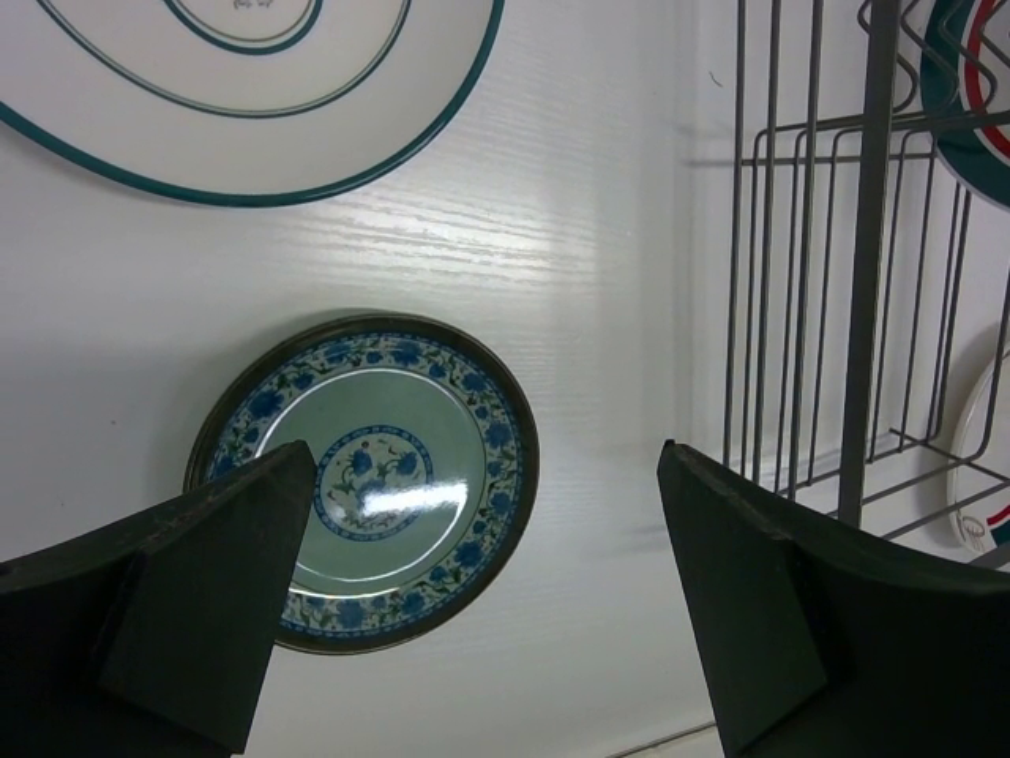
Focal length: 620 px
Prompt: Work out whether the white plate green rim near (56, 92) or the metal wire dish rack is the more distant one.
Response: metal wire dish rack

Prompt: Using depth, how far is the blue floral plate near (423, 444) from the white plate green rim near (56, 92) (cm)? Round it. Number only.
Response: 18

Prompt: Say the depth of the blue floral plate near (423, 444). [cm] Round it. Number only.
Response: 28

